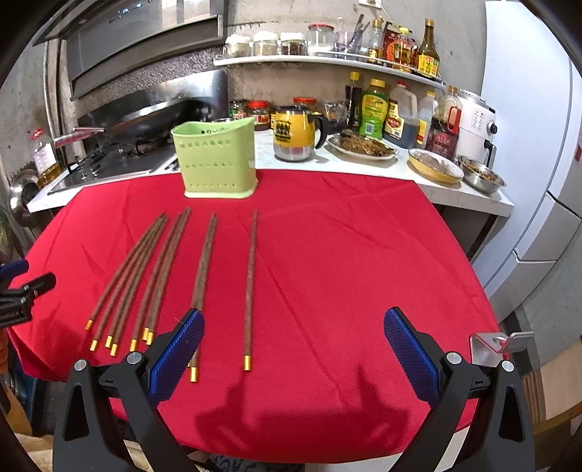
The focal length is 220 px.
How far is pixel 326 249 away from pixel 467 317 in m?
0.222

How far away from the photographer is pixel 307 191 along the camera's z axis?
0.414 metres

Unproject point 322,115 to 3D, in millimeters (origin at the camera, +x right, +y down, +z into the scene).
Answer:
(65, -297, 435)

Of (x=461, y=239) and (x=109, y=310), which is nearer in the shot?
(x=109, y=310)

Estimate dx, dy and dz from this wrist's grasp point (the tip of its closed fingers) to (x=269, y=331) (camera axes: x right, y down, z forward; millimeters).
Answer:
(-26, 49, 89)

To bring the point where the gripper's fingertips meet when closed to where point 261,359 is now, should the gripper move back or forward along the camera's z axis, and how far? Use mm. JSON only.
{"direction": "forward", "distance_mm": 66}

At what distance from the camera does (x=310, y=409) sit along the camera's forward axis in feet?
0.528

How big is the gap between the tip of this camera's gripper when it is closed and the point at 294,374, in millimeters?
99

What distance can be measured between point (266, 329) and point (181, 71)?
0.970 meters

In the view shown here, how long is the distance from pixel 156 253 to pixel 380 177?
1.571ft

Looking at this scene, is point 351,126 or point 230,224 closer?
point 230,224

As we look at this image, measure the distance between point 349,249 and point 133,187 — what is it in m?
0.515

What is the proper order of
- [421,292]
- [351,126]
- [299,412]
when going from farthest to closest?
[351,126] > [421,292] > [299,412]

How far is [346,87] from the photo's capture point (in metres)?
0.644

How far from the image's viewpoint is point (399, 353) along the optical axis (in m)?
0.088

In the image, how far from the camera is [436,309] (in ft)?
0.763

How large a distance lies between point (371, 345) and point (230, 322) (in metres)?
0.150

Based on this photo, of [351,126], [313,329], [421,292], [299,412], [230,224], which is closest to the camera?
[299,412]

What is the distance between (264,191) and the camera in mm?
408

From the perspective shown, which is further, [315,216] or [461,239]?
[461,239]

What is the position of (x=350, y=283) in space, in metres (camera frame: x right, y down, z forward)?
(0.069, 0.043, 0.264)

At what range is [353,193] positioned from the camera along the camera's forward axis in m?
0.416

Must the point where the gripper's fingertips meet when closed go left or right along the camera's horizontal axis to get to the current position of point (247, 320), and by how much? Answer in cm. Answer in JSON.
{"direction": "left", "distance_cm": 4.9}

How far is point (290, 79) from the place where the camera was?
25.93 inches

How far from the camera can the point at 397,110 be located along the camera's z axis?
2.087ft

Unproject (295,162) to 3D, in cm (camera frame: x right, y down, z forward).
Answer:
(0.5, -21.3, 52.6)

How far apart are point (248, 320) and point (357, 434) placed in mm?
159
